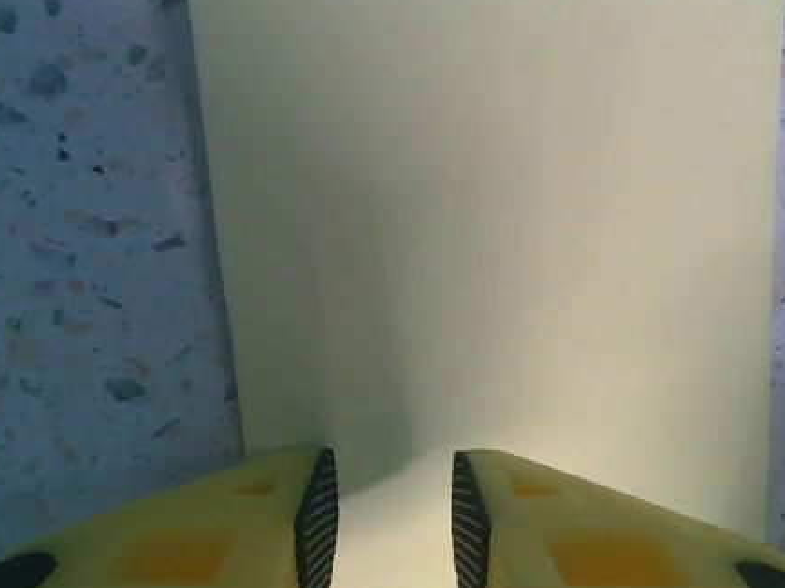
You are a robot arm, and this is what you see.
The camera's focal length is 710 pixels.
Q: Homework: in the wrist camera image, how far above or below the gripper axis is the paper located at [493, 205]? Use centimeters. No need to be exact.
A: up: 3 cm
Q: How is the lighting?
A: Dim and uneven, brighter at lower right
Q: find the forward offset of the paper located at [493, 205] from the fingertips along the tool axis
Use centimeters. No need to be exact.
A: 2 cm
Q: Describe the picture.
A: Two yellow gripper fingers with black ridged tips are over a plain, pale cream sheet-like item on a speckled surface.
Q: In this picture, the paper located at [493, 205] is left of the gripper or right?
A: right
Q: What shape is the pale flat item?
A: It looks roughly rectangular, with straight sides.
